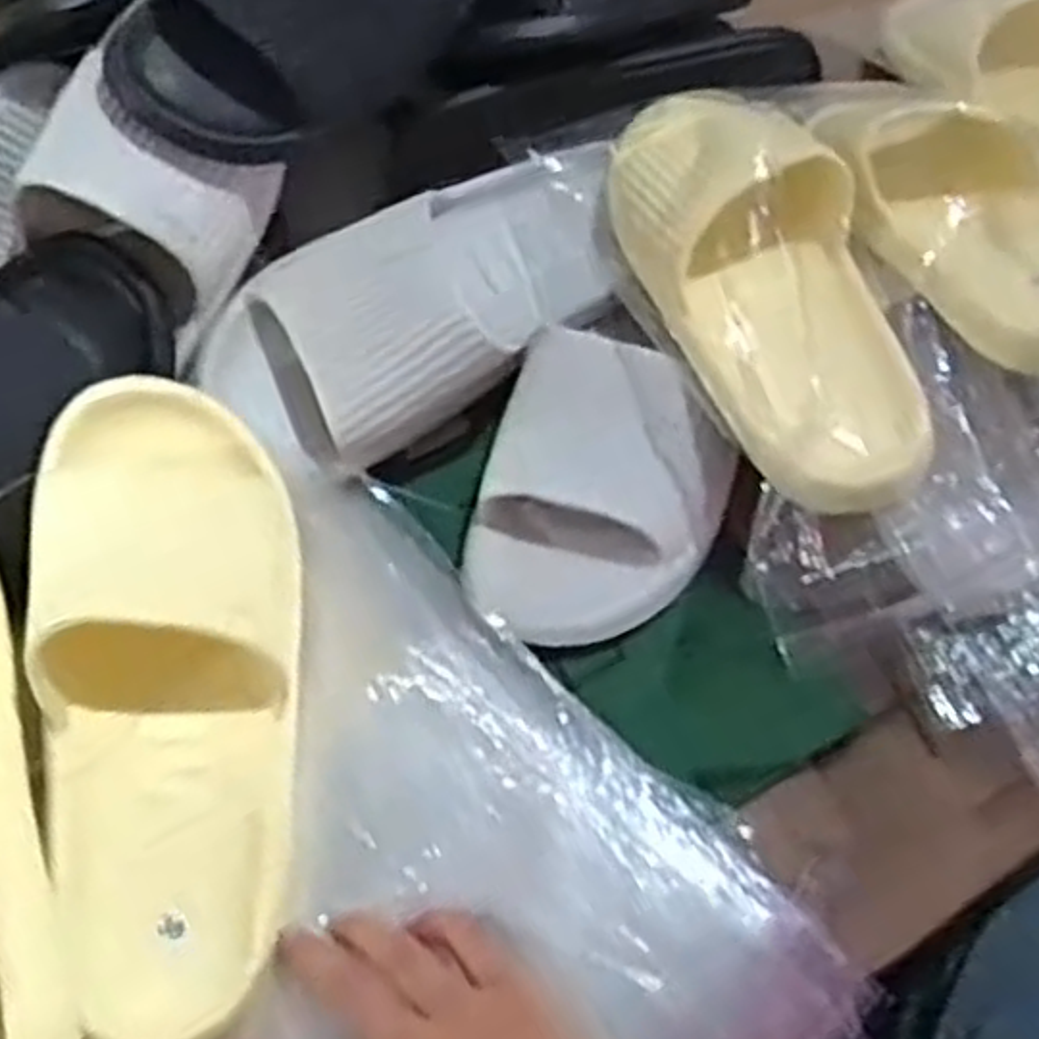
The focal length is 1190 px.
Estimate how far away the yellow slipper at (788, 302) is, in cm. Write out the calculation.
Edge pixels: (666, 99), (908, 494)
Physical size across the view: about 23.1 cm
Size in pixels = sqrt((908 - 666)^2 + (494 - 99)^2) = 463 px
Distance = focal length * physical size / size in pixels = 1190 * 23.1 / 463 = 59.4 cm
